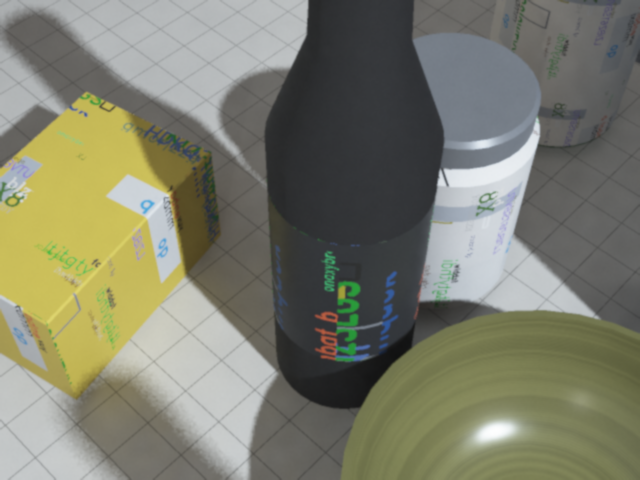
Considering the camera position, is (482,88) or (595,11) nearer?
(482,88)

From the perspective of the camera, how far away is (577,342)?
1.253 feet

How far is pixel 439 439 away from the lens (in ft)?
1.26

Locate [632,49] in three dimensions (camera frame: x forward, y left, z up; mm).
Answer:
(459, -150, 91)

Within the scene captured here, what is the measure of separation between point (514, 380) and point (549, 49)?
0.530 feet

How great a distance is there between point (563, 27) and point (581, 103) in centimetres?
5.0

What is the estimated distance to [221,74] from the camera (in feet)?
1.76

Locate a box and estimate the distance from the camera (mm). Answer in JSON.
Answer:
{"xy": [96, 237], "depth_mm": 389}

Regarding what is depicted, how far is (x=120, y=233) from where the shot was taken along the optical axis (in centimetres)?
39.0

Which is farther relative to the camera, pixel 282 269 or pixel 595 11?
pixel 595 11

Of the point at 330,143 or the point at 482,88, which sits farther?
the point at 482,88

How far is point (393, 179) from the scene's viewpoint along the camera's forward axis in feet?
0.98

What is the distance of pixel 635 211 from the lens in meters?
0.48

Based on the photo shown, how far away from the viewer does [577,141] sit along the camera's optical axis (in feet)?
1.63

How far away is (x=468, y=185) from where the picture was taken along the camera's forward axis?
0.37 m

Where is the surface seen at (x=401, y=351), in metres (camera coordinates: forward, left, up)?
(0.392, -0.033, -0.046)

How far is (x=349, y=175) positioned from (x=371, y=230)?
0.03 metres

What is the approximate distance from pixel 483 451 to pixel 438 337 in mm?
58
